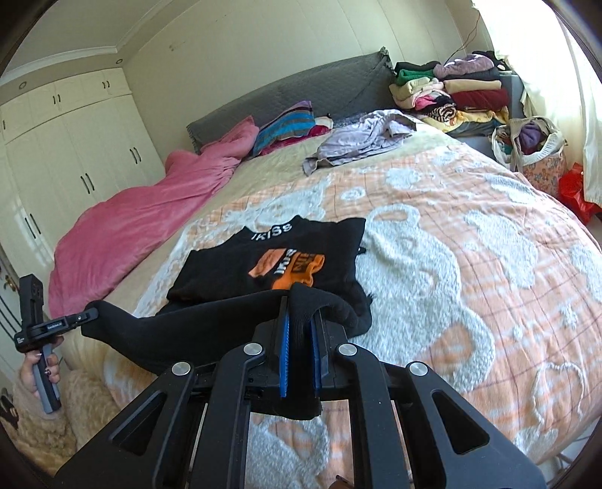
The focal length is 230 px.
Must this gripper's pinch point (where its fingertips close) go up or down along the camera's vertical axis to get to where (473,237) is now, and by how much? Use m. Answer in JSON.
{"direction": "up", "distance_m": 0.050}

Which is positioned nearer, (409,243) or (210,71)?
(409,243)

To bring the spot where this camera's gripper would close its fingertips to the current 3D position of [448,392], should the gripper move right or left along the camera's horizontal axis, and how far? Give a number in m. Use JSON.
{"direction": "right", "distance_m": 0.045}

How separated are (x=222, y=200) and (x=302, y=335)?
993 mm

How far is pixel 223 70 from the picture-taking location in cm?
182.5

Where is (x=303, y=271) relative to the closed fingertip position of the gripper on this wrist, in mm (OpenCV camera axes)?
(5, -3, 196)

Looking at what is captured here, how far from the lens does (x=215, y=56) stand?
173.0 cm

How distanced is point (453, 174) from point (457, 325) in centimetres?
41.1

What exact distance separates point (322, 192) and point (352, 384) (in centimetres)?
55.5

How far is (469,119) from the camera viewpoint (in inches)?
41.61

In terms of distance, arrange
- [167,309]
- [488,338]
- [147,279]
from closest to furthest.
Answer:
[488,338] < [167,309] < [147,279]

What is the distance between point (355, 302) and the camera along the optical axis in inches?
9.95

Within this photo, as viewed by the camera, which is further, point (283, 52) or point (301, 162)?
point (283, 52)

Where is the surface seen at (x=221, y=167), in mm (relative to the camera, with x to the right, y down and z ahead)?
(-509, -520, 1390)

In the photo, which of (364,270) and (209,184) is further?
(209,184)

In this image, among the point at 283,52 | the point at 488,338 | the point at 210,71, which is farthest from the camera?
the point at 210,71

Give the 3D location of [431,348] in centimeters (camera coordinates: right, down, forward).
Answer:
(12.9, 9.9, 18.3)

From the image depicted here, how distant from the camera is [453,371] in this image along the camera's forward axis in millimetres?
153

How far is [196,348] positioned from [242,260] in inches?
9.71

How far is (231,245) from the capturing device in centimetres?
50.6

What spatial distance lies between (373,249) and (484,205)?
23.1 centimetres

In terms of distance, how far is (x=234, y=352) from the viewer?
0.074 metres

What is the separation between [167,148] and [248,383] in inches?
122.67

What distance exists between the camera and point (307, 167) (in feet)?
2.928

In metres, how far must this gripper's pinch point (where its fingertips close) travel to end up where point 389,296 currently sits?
0.162

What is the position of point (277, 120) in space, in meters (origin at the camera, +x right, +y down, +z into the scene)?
(-0.175, -1.041, 1.690)

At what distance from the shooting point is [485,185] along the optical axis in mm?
353
